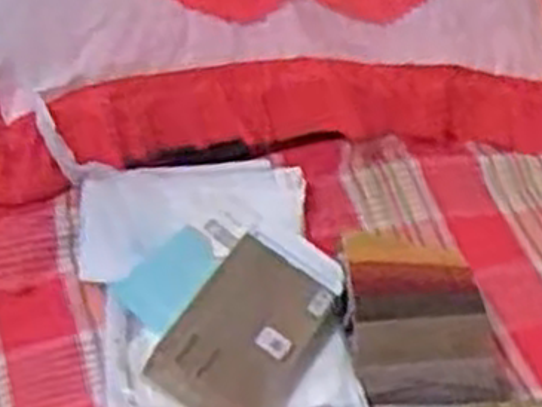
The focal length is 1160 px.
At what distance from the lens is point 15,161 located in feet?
3.57

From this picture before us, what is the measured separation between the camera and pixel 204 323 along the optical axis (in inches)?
38.56

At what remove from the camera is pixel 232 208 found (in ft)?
3.66

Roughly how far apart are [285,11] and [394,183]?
0.705ft

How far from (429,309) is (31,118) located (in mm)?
402

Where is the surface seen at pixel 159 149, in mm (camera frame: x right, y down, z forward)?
(-110, -53, 1137)

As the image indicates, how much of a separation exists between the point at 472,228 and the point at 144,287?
1.131 ft

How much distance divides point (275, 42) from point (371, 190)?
0.639 feet

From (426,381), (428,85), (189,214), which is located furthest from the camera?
(428,85)

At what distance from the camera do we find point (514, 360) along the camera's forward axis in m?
1.03

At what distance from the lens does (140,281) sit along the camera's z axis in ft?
3.42

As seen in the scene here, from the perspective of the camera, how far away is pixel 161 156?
3.745 ft

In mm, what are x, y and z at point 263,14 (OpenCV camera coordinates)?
(-7, -185, 1131)

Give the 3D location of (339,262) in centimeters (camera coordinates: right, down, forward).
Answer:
(6.2, 5.3, 105.4)

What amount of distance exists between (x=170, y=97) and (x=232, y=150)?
0.09 m

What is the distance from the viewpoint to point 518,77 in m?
1.25

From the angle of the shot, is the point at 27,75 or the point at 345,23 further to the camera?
the point at 345,23

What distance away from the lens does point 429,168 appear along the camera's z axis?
120.4 cm

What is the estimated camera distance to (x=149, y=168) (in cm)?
112.7

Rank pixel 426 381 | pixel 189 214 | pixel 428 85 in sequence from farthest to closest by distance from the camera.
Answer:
pixel 428 85
pixel 189 214
pixel 426 381

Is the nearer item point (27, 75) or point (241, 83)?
point (27, 75)

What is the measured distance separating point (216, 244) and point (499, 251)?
284 millimetres
